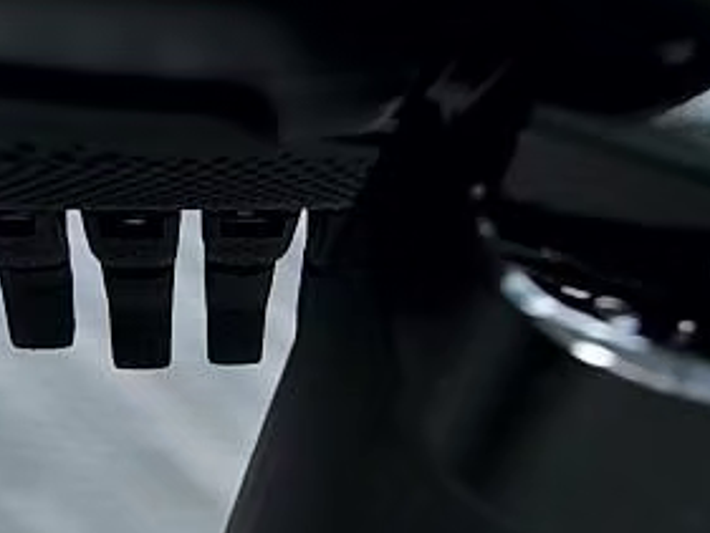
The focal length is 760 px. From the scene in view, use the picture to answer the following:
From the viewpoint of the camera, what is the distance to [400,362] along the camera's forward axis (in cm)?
6.6

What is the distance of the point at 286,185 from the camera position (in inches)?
3.22

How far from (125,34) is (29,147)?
20 mm

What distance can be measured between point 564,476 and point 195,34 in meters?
0.043

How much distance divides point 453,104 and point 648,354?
2.5cm

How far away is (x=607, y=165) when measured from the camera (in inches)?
2.54

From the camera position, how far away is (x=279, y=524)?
0.078 m

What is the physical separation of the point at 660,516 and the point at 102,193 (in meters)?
0.062

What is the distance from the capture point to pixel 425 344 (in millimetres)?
64

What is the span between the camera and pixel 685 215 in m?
0.066

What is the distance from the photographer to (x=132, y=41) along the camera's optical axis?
55 millimetres

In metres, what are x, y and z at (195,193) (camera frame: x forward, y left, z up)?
(0.084, 0.018, 0.008)

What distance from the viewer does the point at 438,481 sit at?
0.214ft

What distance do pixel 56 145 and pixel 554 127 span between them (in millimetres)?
42

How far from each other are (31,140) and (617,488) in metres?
0.056

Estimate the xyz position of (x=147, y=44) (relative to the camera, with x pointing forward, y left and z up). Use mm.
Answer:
(55, 15, 16)

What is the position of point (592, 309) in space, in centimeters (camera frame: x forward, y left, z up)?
(6.3, -1.8, -0.3)

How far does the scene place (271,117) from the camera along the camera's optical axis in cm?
6.3
